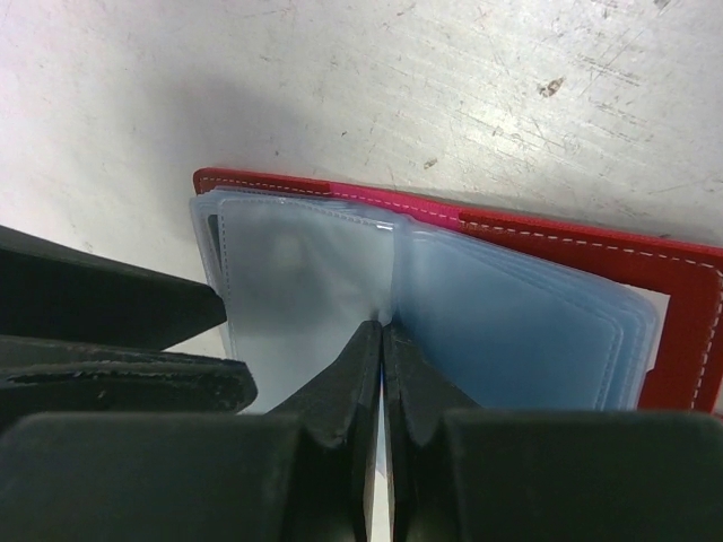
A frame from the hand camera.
Which is closest to the camera between pixel x=472, y=101 and pixel x=139, y=338? Answer: pixel x=472, y=101
How far is pixel x=316, y=200 from me, looking through this camera, in millimeters? Answer: 145 millimeters
From where the camera sits, does pixel x=662, y=321 lie nearer than pixel x=206, y=253? Write 1 for yes and 0 for no. Answer: 1
How far does pixel x=423, y=133 lie from the point of view of this shot, in millimeters? Answer: 118 millimeters
